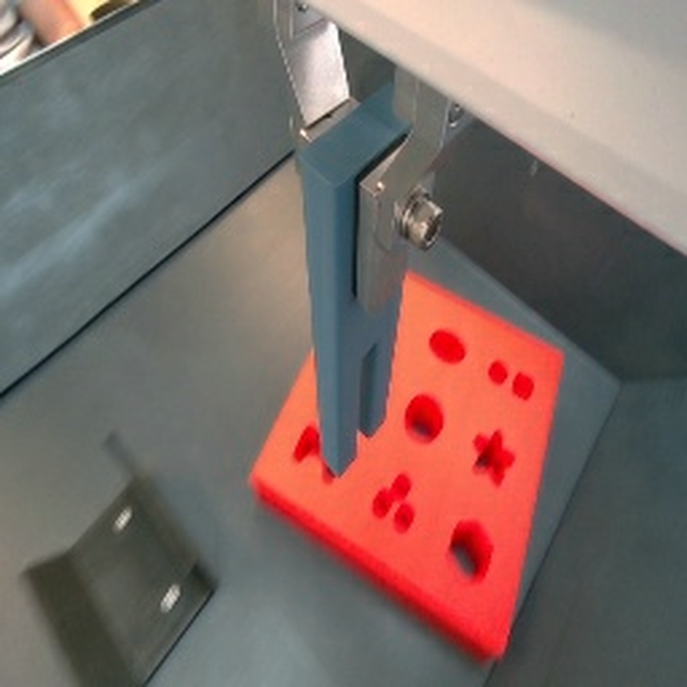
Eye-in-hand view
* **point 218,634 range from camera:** 36.2 cm
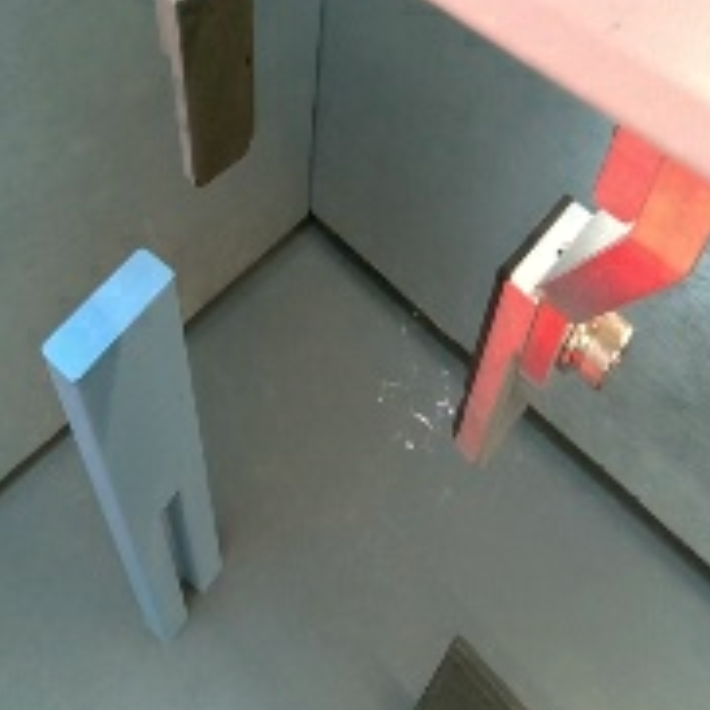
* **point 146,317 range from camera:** 17.7 cm
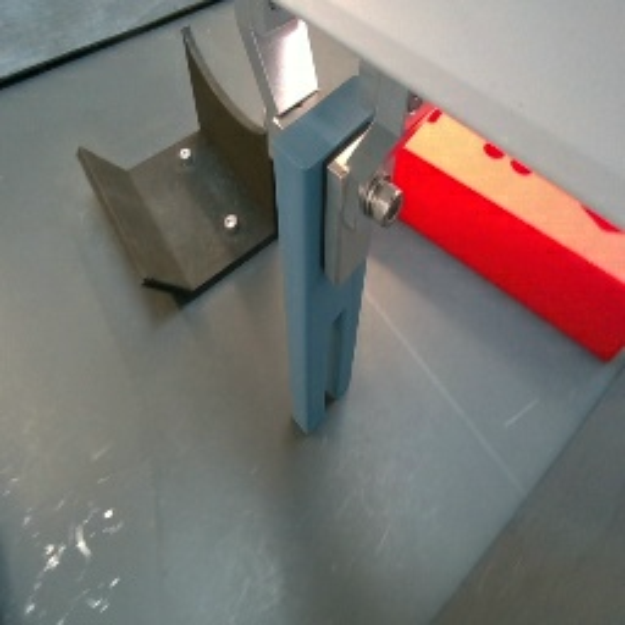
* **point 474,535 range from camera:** 20.7 cm
